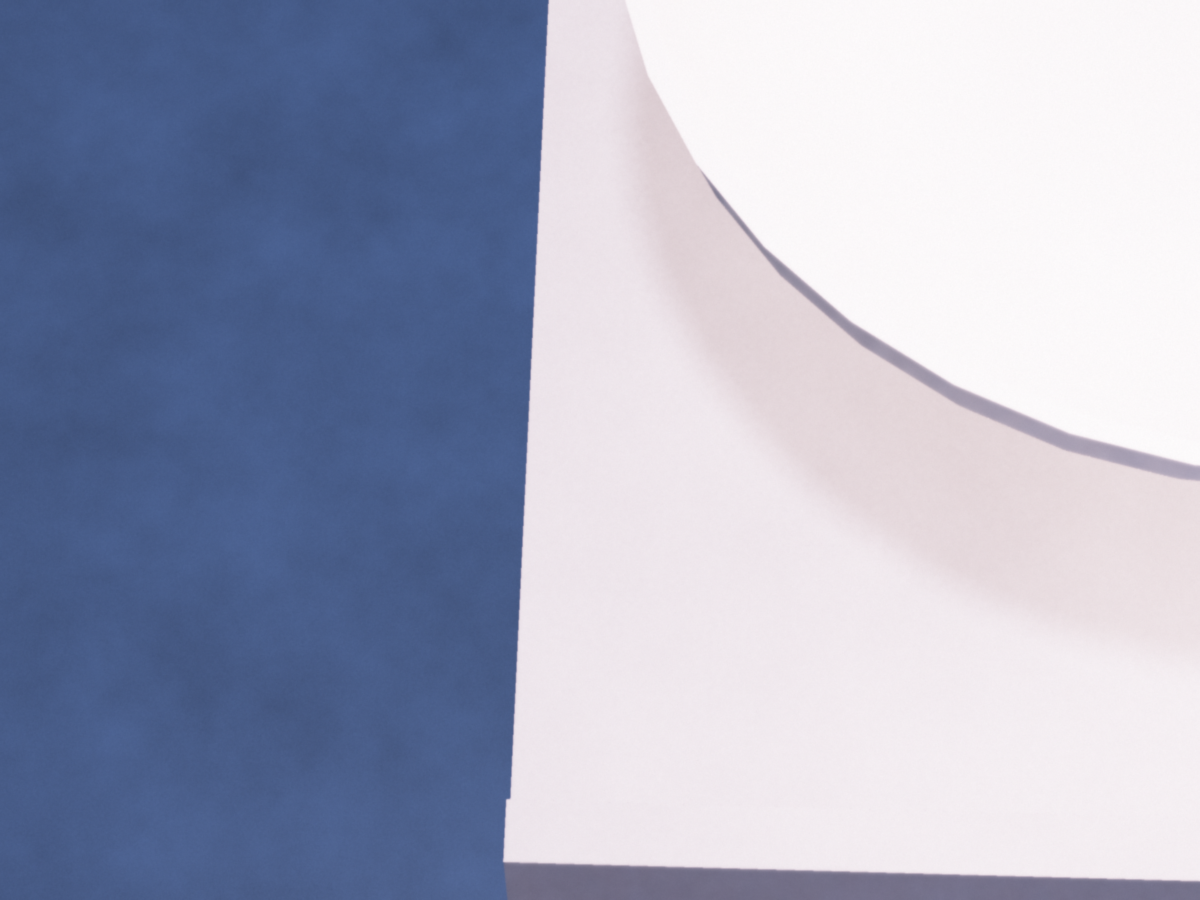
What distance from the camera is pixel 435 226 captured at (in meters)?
1.050

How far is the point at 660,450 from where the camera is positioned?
0.359 m

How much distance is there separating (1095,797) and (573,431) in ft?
0.286

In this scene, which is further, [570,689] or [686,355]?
[686,355]

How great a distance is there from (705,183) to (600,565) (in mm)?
64

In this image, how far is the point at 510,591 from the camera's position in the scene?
973 millimetres

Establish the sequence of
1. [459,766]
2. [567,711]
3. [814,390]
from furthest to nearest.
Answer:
[459,766]
[814,390]
[567,711]

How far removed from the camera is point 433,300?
3.391 feet

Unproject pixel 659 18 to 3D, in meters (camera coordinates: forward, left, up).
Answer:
(0.341, -0.008, 0.057)

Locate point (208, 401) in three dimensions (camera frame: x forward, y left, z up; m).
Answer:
(1.012, 0.154, 0.019)

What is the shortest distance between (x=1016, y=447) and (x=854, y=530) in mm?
27

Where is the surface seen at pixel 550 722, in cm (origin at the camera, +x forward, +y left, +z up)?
(34.0, 0.7, -3.6)

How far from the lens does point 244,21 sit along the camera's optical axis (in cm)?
110.0

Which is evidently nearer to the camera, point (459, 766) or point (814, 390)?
point (814, 390)

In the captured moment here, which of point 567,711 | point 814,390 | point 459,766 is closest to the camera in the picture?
point 567,711

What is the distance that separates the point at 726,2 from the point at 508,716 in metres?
0.606

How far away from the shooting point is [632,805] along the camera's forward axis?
334mm

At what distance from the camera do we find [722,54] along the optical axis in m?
0.360

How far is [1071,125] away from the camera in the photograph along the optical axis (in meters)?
0.380

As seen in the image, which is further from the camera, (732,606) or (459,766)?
(459,766)

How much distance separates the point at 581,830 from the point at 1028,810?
58 mm

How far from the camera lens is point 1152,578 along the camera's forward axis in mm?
350

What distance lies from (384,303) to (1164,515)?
2.302ft
